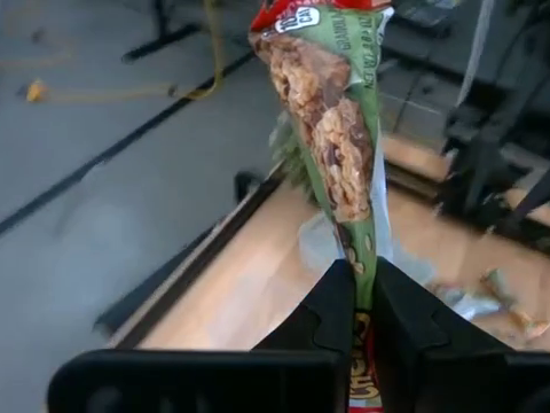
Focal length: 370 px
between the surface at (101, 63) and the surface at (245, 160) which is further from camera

surface at (101, 63)

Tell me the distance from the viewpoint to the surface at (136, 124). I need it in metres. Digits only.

2.32

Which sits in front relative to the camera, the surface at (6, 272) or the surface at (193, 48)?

surface at (6, 272)

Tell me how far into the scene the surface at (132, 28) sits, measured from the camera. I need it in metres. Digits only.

3.21

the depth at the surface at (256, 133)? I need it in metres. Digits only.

2.33

